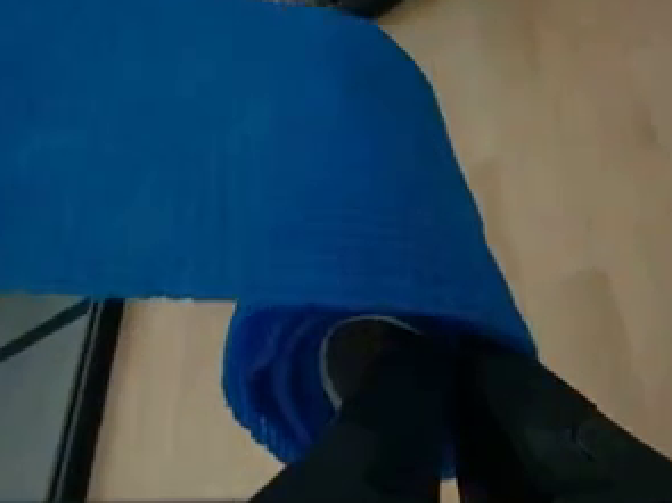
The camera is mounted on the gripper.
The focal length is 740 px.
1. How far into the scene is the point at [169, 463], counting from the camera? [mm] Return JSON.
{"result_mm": 480}
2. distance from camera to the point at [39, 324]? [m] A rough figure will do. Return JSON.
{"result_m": 2.51}
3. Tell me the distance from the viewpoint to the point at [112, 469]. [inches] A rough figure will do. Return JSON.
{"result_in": 20}
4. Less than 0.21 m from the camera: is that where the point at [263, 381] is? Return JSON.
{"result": true}
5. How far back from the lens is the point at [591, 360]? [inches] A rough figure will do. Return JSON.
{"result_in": 13}
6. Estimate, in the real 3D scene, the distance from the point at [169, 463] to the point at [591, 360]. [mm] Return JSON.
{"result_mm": 282}
